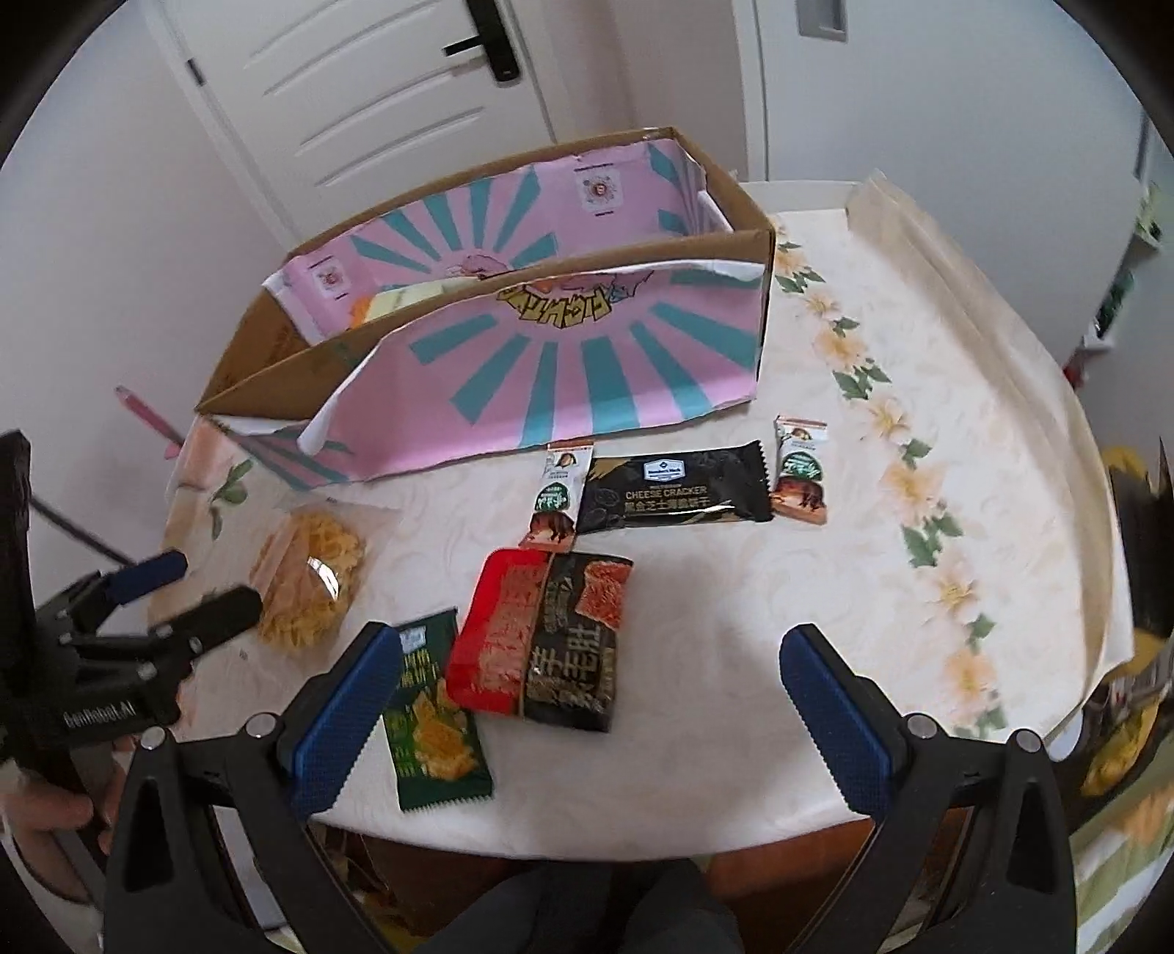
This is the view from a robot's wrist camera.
Input: How far does the black packet located at (695, 485) extend at its longest? No need to be exact.
Output: 0.09 m
Input: Quick one: depth of the small packet located at (797, 494)? No need to be exact.
Output: 0.19 m
Input: Distance of the small packet located at (797, 494) relative to the black packet located at (695, 485)? No need to be exact.
Output: 0.05 m
